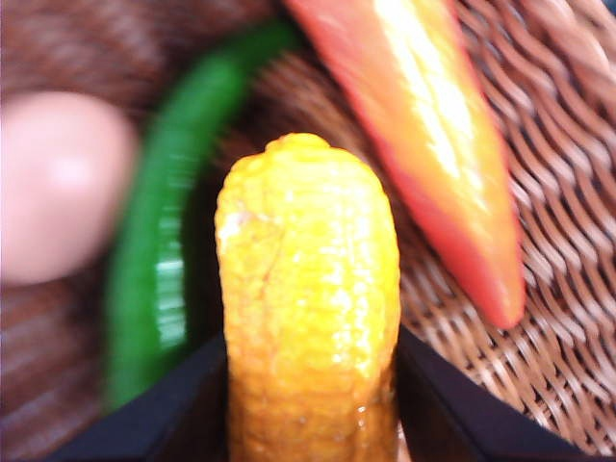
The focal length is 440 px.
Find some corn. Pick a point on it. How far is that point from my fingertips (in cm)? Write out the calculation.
Where the fingertips would meet: pixel (318, 336), depth ≈ 12.3 cm
Corn: pixel (309, 299), depth ≈ 8.8 cm
Ahead = object depth - fingertip depth = 8.8 - 12.3 = -3.5 cm
Right of the fingertips ≈ -0.2 cm
Down from the fingertips ≈ -1.6 cm
Total distance = √(ahead² + right² + down²) = √((-3.5)² + (-0.2)² + (-1.6)²) = 3.9 cm
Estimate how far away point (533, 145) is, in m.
0.129
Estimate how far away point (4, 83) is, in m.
0.131
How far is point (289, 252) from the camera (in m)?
0.090
